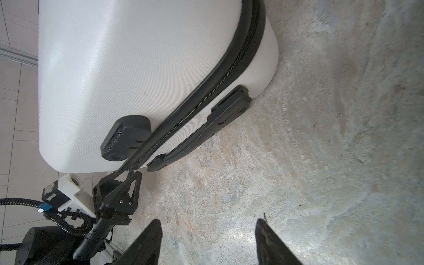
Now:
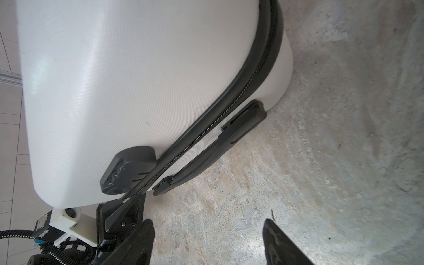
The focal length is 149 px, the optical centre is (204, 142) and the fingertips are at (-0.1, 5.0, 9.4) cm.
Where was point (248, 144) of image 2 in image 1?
[238, 125]
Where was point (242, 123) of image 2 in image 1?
[228, 105]
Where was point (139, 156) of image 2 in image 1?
[137, 122]
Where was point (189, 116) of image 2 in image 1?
[181, 92]
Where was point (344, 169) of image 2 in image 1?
[316, 145]
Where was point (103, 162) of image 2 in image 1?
[105, 127]
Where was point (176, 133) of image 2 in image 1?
[169, 107]
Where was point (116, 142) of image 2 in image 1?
[117, 109]
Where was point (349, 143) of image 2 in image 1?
[322, 123]
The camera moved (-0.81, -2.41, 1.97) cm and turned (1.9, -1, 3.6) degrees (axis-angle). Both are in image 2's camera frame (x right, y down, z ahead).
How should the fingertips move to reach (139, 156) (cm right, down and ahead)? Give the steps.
In image 1: (137, 122)
Lens distortion: small, but non-square pixels can throw off triangulation
Depth: about 11.2 cm
Right of the camera: about -4.8 cm
Down from the camera: about 0.9 cm
From the fingertips = (right, down, depth) - fingertips = (-4.8, 0.9, 11.2) - (-0.1, 5.0, 9.4) = (-4.7, -4.1, 1.8) cm
Is that point where the fingertips would close? no
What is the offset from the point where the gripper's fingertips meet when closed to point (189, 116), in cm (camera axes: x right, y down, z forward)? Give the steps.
In image 1: (181, 92)
Lens distortion: small, but non-square pixels can throw off triangulation
Depth: about 10.8 cm
Right of the camera = (x - centre x) * depth / focal length = (189 - 204) * 10.8 / 149 = -1.1 cm
Down from the camera = (y - centre y) * depth / focal length = (116 - 142) * 10.8 / 149 = -1.9 cm
From the fingertips = (right, down, depth) - fingertips = (-1.1, -1.9, 10.8) - (-0.1, 5.0, 9.4) = (-1.0, -6.9, 1.4) cm
Is that point where the fingertips would close? no
